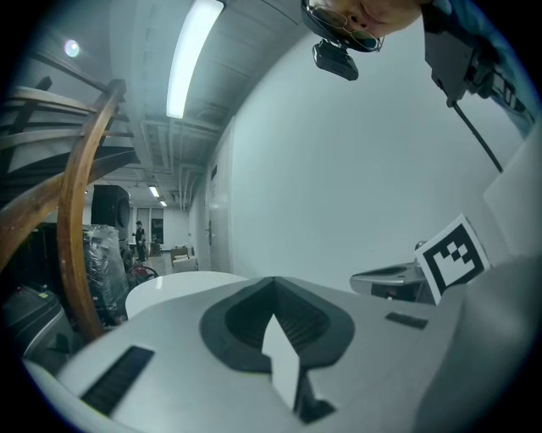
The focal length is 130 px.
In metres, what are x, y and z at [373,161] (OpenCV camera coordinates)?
(0.232, -0.126, 0.235)

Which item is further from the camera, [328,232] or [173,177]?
[173,177]

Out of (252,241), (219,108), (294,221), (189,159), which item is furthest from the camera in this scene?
(189,159)

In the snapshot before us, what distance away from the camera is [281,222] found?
47.6 cm

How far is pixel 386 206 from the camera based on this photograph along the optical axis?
21.8 centimetres

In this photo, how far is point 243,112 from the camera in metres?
0.810

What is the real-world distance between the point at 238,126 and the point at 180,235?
12.793 feet

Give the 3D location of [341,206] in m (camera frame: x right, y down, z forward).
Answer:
(0.177, -0.025, 0.300)

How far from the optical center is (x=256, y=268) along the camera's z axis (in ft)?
2.016

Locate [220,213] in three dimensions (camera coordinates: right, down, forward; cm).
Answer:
(-47.2, -3.0, 112.6)

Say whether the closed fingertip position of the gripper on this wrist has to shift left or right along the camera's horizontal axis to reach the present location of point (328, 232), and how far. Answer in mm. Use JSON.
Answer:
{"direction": "right", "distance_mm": 144}

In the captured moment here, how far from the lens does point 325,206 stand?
0.336 metres

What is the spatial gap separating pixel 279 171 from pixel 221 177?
832mm

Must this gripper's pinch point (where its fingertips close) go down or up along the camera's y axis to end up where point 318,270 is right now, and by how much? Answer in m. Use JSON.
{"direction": "down", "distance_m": 0.103}

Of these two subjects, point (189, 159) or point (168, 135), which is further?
point (189, 159)

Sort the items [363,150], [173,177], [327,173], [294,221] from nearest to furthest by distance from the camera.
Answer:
1. [363,150]
2. [327,173]
3. [294,221]
4. [173,177]

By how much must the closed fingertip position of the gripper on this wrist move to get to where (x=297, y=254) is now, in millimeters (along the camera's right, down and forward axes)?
(78, 72, 302)

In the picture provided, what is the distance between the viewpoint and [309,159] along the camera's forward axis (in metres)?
0.376

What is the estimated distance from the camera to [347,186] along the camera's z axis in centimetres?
28.7

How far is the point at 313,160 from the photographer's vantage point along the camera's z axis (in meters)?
0.365

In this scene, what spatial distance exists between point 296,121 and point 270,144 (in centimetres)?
16.2

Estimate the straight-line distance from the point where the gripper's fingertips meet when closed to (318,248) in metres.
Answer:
0.275

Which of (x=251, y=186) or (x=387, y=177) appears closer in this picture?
(x=387, y=177)

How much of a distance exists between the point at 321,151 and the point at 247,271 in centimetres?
67.6

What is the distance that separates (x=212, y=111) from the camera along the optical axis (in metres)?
1.146

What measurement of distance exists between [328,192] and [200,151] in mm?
2129

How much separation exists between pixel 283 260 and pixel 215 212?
1.054m
